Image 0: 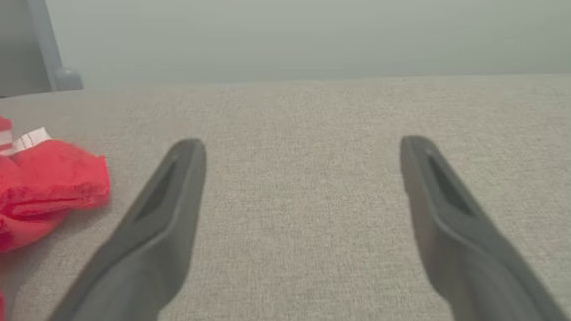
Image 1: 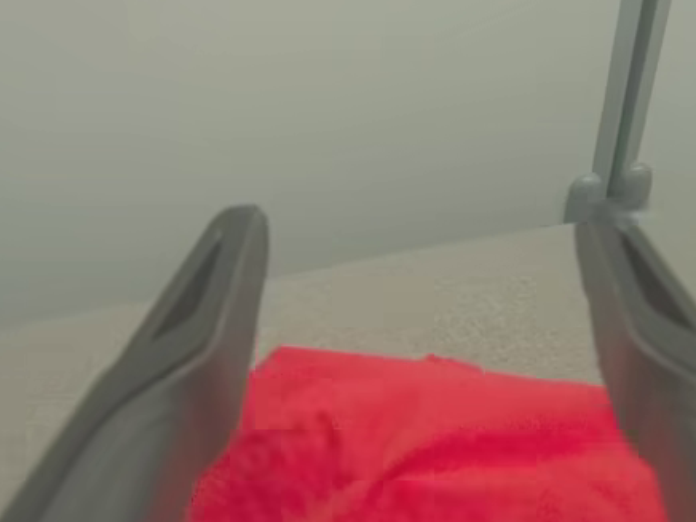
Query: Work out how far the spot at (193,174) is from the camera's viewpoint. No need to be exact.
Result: 66 centimetres
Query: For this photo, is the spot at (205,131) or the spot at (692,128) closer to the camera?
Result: The spot at (205,131)
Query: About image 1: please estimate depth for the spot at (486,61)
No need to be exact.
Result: 69 centimetres
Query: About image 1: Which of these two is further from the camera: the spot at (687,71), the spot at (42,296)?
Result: The spot at (687,71)
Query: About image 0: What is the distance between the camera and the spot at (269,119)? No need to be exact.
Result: 39 centimetres
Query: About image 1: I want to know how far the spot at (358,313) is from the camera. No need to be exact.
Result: 38 centimetres
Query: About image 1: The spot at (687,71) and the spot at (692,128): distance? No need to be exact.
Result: 8 centimetres
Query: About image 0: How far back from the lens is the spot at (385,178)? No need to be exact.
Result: 32 centimetres
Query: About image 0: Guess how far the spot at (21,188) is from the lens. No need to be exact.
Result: 27 centimetres
